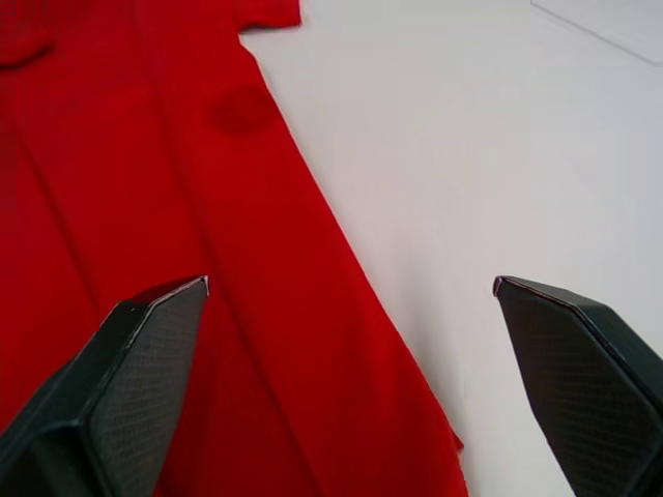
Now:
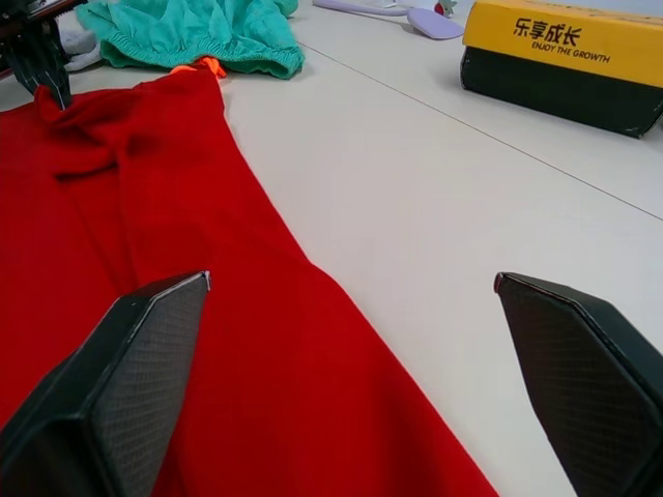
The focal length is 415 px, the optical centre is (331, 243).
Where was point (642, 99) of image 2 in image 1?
out of view
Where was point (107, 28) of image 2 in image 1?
out of view
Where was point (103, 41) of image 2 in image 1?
out of view
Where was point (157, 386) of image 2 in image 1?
on the gripper
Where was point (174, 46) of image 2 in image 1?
out of view
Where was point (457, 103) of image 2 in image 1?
out of view
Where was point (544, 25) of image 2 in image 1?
out of view
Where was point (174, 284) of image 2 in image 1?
on the gripper
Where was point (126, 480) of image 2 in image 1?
on the gripper
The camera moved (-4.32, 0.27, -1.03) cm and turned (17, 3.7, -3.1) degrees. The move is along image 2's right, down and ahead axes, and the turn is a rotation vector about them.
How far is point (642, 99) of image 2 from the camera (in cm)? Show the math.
In image 1: out of view, so can't triangulate
Estimated depth ≈ 36.0 cm
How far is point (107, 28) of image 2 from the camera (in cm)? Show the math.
In image 1: out of view, so can't triangulate
Estimated depth ≈ 50.8 cm
